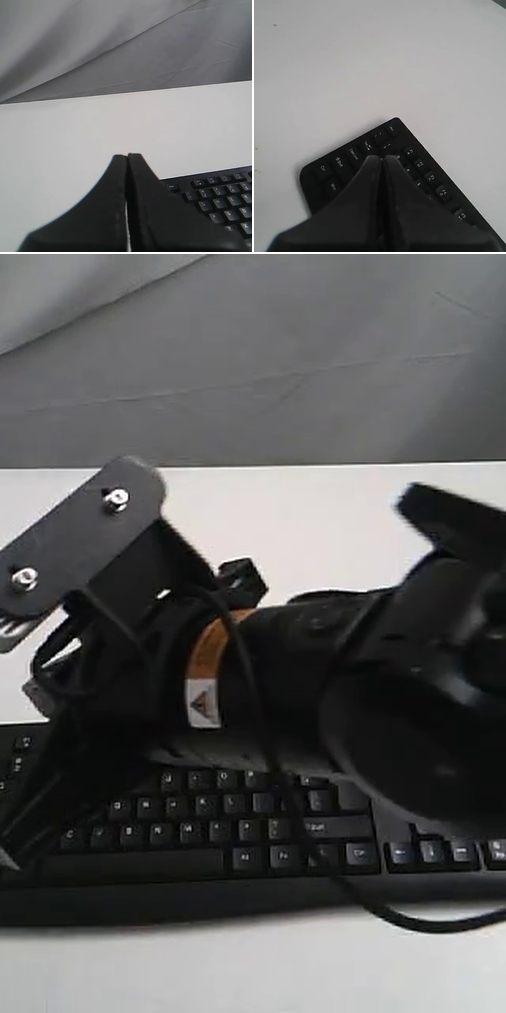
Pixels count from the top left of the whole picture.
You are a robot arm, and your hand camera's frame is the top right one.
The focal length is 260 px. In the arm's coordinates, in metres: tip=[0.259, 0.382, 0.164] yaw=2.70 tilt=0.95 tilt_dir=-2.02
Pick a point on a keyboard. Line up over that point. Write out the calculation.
Keyboard: at (336, 164)
Where the gripper would land: (371, 243)
Error right in the picture ~ -0.042 m
Error up in the picture ~ 0.077 m
Picture right, in the arm's axes = (cos(yaw), sin(yaw)) = (cos(2.70), sin(2.70)) = (-0.904, 0.427)
Picture up, in the arm's axes = (-sin(yaw), cos(yaw)) = (-0.427, -0.904)
Move = error right * picture right + error up * picture up = -0.042 * (-0.904, 0.427) + 0.077 * (-0.427, -0.904) = (0.005, -0.088) m
Target = tip + move = (0.259, 0.382) + (0.005, -0.088) = (0.264, 0.294) m
Distance to move = sqrt(0.005**2 + (-0.088)**2) = 0.088 m
Lined up already (within 0.02 m)? 0.088 >= 0.02, so no
